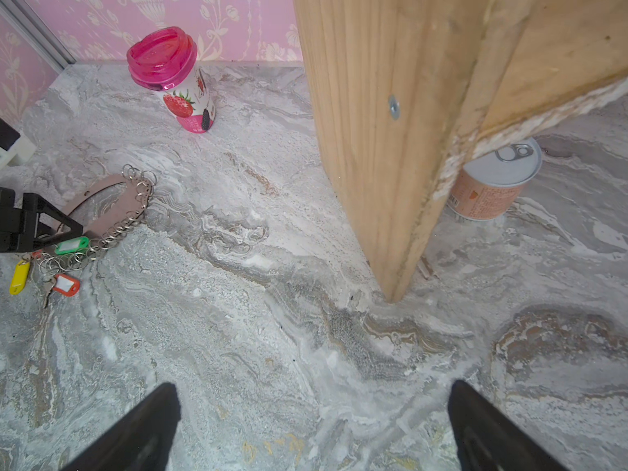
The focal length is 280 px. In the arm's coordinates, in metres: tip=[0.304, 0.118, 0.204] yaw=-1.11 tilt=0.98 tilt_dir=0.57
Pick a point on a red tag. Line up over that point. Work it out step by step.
Red tag: at (65, 284)
Spot straight below the gripper: (341, 399)
Offset right in the image ≈ -0.357 m
Offset up in the image ≈ 0.129 m
Image right, in the arm's axes = (cos(yaw), sin(yaw)) = (cos(-1.11), sin(-1.11)) = (0.445, -0.896)
Image up, in the arm's axes = (-sin(yaw), cos(yaw)) = (0.896, 0.445)
Move = offset right × image right + offset up × image up = -0.357 × (0.445, -0.896) + 0.129 × (0.896, 0.445) = (-0.043, 0.377) m
Goal = tip + move = (0.304, 0.118) + (-0.043, 0.377) = (0.261, 0.495) m
Length of the move = √((-0.043)² + 0.377²) = 0.379 m
Lined up before the move (within 0.02 m)? 0.379 ≥ 0.02, so no
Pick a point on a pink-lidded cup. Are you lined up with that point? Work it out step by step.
Pink-lidded cup: at (170, 72)
Spot straight below the gripper: (341, 399)
Offset right in the image ≈ -0.192 m
Offset up in the image ≈ 0.351 m
Image right, in the arm's axes = (cos(yaw), sin(yaw)) = (cos(-1.11), sin(-1.11)) = (0.445, -0.896)
Image up, in the arm's axes = (-sin(yaw), cos(yaw)) = (0.896, 0.445)
Move = offset right × image right + offset up × image up = -0.192 × (0.445, -0.896) + 0.351 × (0.896, 0.445) = (0.229, 0.328) m
Goal = tip + move = (0.304, 0.118) + (0.229, 0.328) = (0.533, 0.446) m
Length of the move = √(0.229² + 0.328²) = 0.400 m
Lined up (within 0.02 m)? 0.400 ≥ 0.02, so no
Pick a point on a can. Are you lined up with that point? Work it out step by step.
Can: at (493, 183)
Spot straight below the gripper: (341, 399)
Offset right in the image ≈ 0.159 m
Offset up in the image ≈ 0.167 m
Image right, in the arm's axes = (cos(yaw), sin(yaw)) = (cos(-1.11), sin(-1.11)) = (0.445, -0.896)
Image up, in the arm's axes = (-sin(yaw), cos(yaw)) = (0.896, 0.445)
Move = offset right × image right + offset up × image up = 0.159 × (0.445, -0.896) + 0.167 × (0.896, 0.445) = (0.220, -0.068) m
Goal = tip + move = (0.304, 0.118) + (0.220, -0.068) = (0.524, 0.050) m
Length of the move = √(0.220² + (-0.068)²) = 0.230 m
Lined up (within 0.02 m)? 0.230 ≥ 0.02, so no
